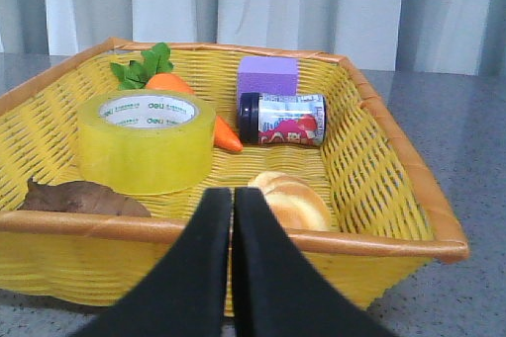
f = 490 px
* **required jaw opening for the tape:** 10.2cm
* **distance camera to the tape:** 35.0cm
